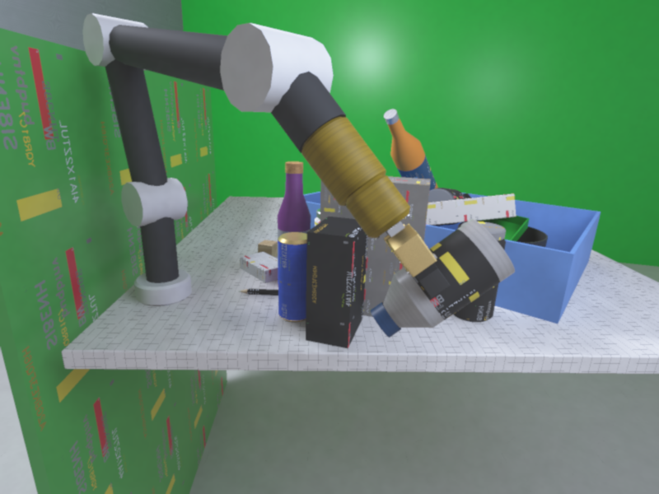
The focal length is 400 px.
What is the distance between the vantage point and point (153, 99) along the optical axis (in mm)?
953

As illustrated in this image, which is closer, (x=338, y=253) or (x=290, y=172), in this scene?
(x=338, y=253)

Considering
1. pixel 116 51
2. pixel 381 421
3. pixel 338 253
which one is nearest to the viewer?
pixel 338 253

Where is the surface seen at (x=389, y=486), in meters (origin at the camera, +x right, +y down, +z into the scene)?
(0.199, 0.796, 1.345)

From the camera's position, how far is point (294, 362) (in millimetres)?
558

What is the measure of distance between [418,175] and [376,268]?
460mm

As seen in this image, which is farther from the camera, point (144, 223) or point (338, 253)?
point (144, 223)

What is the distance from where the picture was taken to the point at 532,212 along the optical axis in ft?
3.29

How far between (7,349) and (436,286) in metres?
0.56

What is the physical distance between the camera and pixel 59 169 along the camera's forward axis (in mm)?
610

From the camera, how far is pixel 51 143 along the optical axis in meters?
0.59

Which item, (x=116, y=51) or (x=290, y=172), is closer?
(x=116, y=51)

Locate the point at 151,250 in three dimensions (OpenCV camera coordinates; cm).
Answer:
(-29.0, 0.6, 65.8)

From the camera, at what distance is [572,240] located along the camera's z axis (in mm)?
963

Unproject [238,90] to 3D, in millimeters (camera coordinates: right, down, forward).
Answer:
(-80, -137, 354)

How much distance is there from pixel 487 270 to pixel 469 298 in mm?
29

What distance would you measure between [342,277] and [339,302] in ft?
0.12

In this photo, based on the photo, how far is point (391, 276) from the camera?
630 mm

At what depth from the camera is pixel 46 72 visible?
0.58 m

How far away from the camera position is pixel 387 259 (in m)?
0.62

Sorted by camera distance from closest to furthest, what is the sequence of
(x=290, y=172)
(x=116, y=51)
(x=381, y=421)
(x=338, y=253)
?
(x=338, y=253) → (x=116, y=51) → (x=290, y=172) → (x=381, y=421)

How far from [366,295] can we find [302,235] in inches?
5.63

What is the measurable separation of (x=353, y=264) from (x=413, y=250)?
23.4 centimetres
